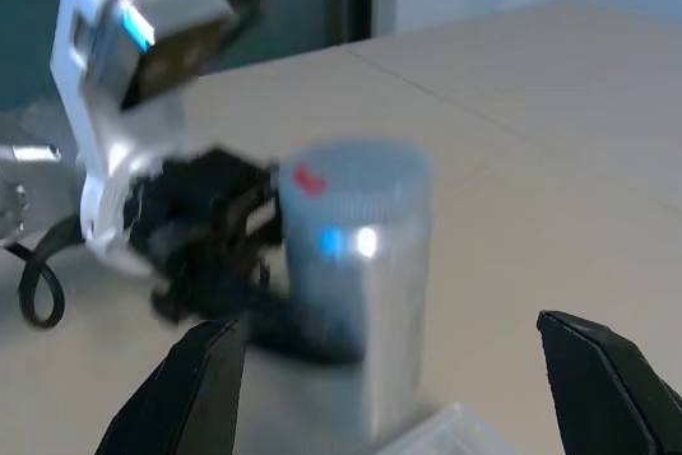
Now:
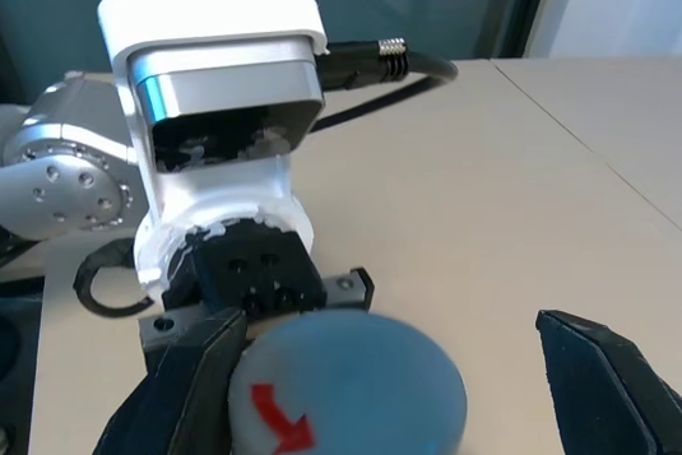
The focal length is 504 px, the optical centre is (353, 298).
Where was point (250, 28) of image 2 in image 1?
out of view
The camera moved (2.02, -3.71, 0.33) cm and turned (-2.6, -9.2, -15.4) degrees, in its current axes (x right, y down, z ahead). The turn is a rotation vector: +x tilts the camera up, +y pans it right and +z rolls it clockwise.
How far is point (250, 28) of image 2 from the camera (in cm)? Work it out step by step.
Same point in image 1: out of view, so can't triangulate
Depth: about 13.1 cm
